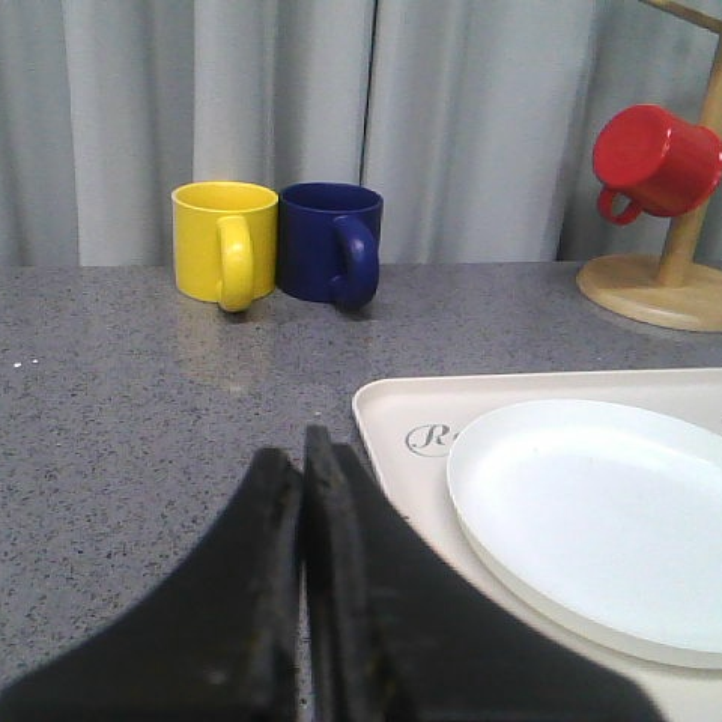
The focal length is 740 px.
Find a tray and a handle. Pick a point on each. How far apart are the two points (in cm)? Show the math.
Tray: pixel (411, 420), depth ~ 46.7 cm
Handle: pixel (236, 263), depth ~ 56.3 cm
Difference in the image plane ~ 16.0 cm
Depth difference = 56.3 - 46.7 = 9.6 cm
Straight-line distance = sqrt(difference in the image plane**2 + depth difference**2) = sqrt(16.0**2 + 9.6**2) = 18.7 cm
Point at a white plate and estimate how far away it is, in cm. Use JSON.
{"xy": [624, 519], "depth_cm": 38.8}
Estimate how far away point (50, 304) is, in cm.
60.4
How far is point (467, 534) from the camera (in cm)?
36.3
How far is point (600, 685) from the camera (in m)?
0.06
